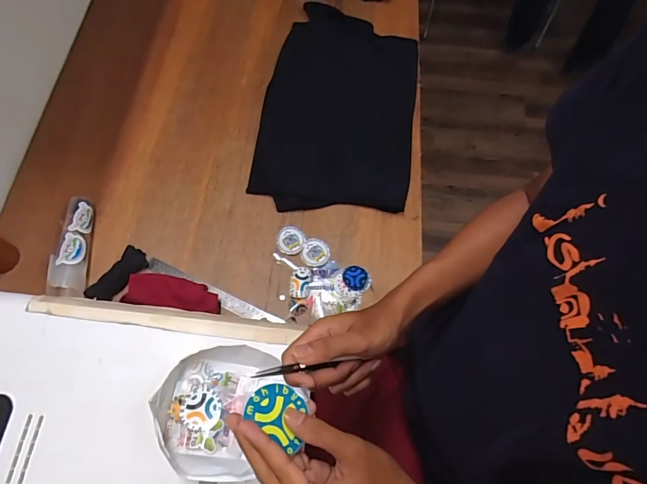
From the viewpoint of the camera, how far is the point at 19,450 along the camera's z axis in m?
0.49

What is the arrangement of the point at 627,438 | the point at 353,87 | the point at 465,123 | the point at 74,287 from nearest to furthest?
the point at 627,438 → the point at 74,287 → the point at 353,87 → the point at 465,123

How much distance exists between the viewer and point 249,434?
0.983 feet

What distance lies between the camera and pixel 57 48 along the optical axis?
94.1cm

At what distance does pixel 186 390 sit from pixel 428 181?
152.7 cm

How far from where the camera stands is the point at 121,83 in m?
0.95

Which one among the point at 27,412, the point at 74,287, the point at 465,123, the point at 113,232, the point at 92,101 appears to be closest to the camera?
the point at 27,412

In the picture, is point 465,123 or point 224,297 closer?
point 224,297

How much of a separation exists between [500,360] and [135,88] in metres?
0.99

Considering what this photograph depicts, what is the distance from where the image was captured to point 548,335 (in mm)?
318

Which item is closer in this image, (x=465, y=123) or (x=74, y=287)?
(x=74, y=287)

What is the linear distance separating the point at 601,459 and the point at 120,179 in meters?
0.88

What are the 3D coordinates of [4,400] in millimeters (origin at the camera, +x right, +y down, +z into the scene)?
(-440, 219, 516)

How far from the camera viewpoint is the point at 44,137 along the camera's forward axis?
0.84 m

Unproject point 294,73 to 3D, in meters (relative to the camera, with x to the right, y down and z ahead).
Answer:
(-0.076, -0.441, 1.021)

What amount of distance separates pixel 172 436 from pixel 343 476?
0.30 meters

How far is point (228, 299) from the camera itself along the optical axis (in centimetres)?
75.5

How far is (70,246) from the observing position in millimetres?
732

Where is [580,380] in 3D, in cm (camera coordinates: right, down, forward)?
(19.3, 10.4, 29.1)

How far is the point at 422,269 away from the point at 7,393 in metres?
0.58

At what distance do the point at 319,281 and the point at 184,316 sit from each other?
28.2cm

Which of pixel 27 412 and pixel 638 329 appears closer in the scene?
pixel 638 329

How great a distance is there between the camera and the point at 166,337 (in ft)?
1.84
